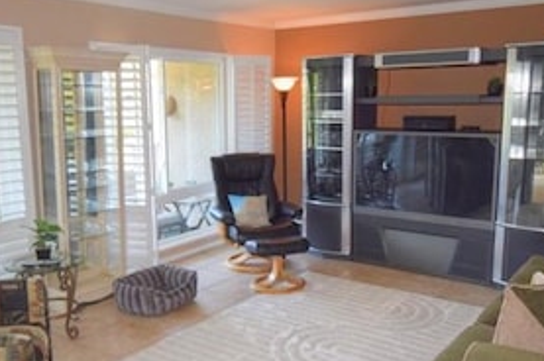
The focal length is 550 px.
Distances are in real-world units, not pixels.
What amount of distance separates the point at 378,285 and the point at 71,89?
2.89m

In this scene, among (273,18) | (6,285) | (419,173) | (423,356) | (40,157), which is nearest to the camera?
(6,285)

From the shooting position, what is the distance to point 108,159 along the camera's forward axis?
171 inches

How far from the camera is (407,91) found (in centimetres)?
534

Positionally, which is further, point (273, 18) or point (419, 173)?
point (273, 18)

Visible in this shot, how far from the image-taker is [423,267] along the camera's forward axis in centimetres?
492

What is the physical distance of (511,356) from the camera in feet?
6.24

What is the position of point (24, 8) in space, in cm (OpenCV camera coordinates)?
(-178, -123, 392)

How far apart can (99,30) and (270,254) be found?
2282 millimetres

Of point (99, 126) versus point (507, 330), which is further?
point (99, 126)

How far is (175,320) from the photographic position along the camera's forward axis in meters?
3.83

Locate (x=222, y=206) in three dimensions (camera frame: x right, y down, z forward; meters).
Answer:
(-0.47, 0.25, 5.13)

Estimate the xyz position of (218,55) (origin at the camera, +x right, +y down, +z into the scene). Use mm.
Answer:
(-546, -1263, 5583)

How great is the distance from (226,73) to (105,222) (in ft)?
7.18

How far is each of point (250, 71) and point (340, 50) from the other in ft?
3.24

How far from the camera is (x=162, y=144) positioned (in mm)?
5474

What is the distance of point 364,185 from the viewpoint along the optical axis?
17.1ft

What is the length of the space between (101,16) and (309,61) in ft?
6.50

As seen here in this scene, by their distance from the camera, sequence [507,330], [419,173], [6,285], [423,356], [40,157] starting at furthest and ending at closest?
[419,173] > [40,157] > [423,356] > [6,285] > [507,330]

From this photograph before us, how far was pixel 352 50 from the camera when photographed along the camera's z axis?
578cm

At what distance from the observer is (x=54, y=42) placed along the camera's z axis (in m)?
4.14

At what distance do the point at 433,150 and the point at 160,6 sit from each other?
2.71 metres

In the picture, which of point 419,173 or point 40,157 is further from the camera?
point 419,173
